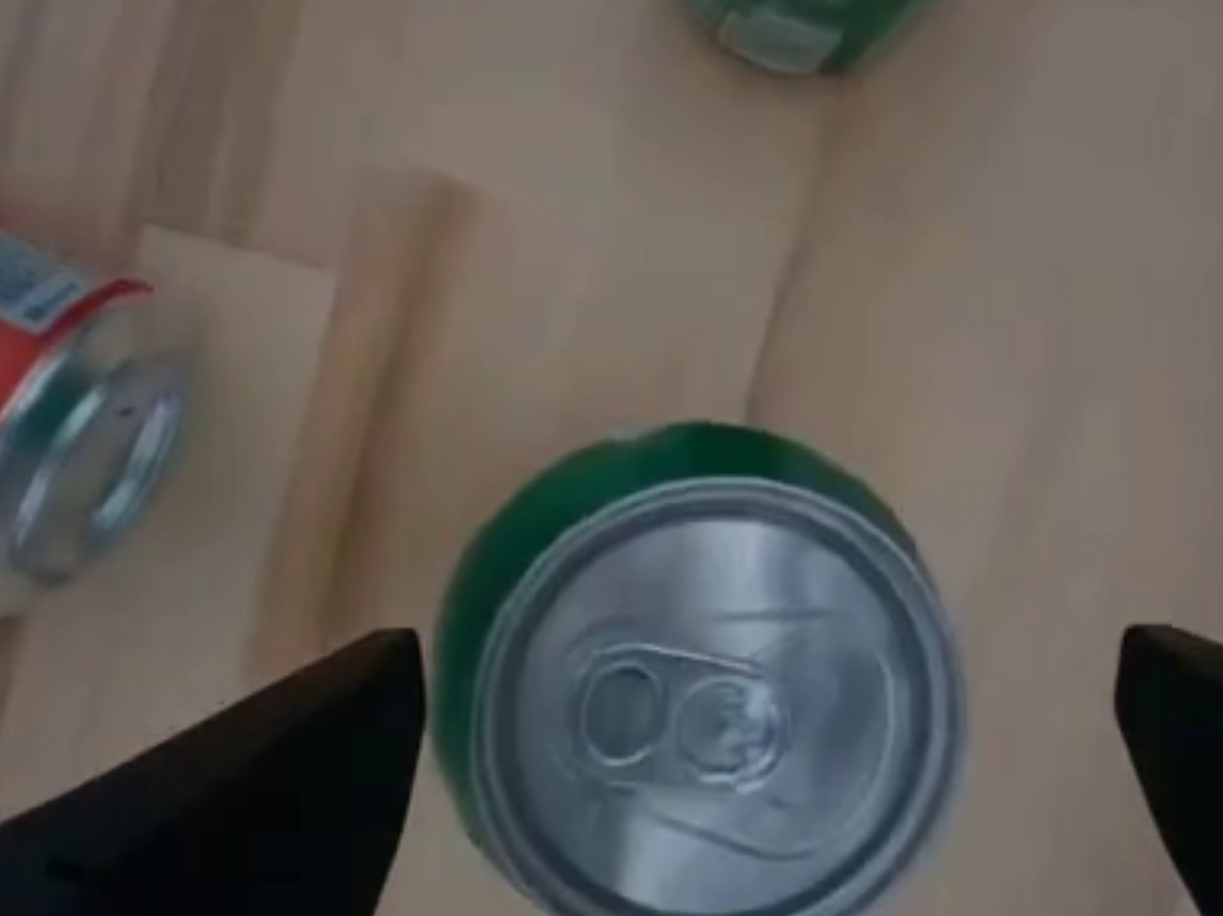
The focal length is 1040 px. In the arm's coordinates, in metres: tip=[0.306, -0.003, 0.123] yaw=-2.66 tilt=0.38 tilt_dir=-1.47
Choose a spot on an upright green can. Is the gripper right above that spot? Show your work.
Upright green can: pixel (709, 709)
Where the gripper would land: (757, 674)
Offset right in the picture ~ -0.005 m
Offset up in the picture ~ -0.004 m
Picture right, in the arm's axes = (cos(yaw), sin(yaw)) = (cos(-2.66), sin(-2.66)) = (-0.886, -0.463)
Picture up, in the arm's axes = (-sin(yaw), cos(yaw)) = (0.463, -0.886)
Move = offset right * picture right + offset up * picture up = -0.005 * (-0.886, -0.463) + (-0.004) * (0.463, -0.886) = (0.003, 0.006) m
Target = tip + move = (0.306, -0.003) + (0.003, 0.006) = (0.309, 0.003) m
Length of the move = sqrt(0.003**2 + 0.006**2) = 0.007 m
Lined up (within 0.02 m)? 0.007 < 0.02, so yes
